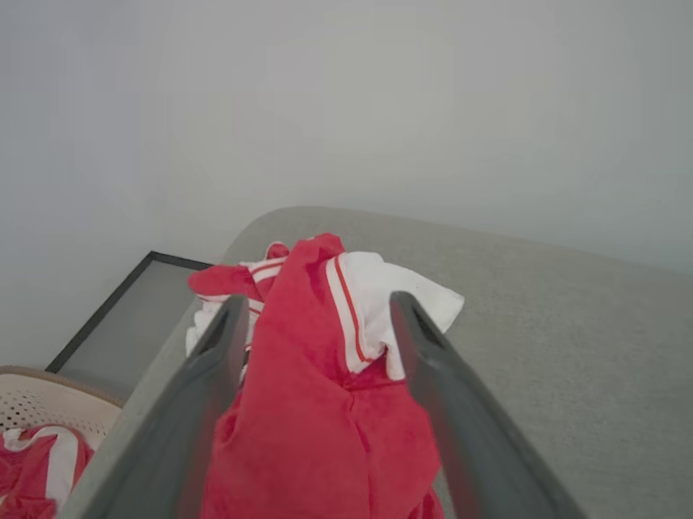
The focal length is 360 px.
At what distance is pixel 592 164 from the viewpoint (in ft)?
1.559

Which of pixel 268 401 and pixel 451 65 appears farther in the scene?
pixel 451 65

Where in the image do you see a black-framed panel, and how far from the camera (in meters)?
(140, 311), 0.694 meters

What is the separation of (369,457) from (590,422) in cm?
17.8

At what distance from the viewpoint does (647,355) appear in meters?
0.295

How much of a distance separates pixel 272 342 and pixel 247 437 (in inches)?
2.15

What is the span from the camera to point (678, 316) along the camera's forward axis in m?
0.328

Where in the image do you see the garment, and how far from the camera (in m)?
(310, 404), 0.192 m

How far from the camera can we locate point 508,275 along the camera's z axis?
360 millimetres

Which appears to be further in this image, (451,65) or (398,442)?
(451,65)

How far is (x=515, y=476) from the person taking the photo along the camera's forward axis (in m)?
0.055

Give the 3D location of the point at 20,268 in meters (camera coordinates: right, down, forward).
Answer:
(-0.475, 0.014, 0.471)

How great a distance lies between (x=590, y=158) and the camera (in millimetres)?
469

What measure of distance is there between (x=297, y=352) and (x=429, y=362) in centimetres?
14.8

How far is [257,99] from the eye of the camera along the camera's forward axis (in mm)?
484

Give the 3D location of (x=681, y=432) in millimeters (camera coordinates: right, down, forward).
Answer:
(233, 121, 250)

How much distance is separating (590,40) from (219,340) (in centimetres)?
49.3

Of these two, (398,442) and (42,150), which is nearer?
(398,442)

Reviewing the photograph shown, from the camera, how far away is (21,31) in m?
0.385
